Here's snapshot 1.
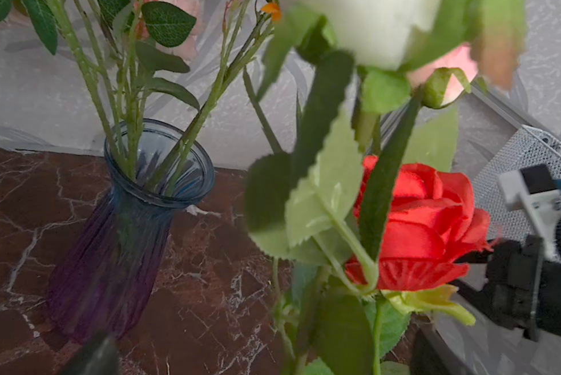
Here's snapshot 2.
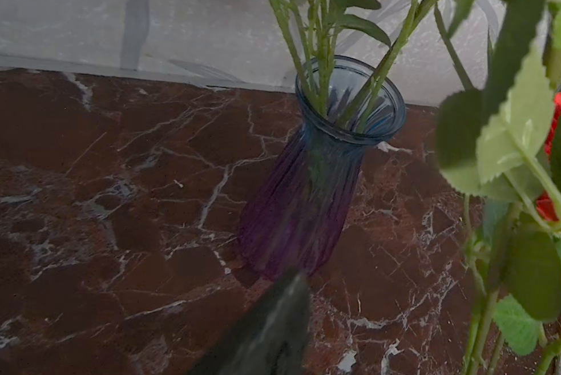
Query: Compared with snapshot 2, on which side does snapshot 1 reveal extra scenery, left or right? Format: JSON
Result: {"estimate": "right"}
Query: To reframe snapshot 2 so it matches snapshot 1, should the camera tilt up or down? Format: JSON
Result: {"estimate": "up"}
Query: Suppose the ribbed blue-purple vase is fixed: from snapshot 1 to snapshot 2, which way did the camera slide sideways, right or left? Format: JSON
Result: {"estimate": "left"}
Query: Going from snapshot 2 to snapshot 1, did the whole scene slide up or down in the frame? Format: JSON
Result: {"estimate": "down"}
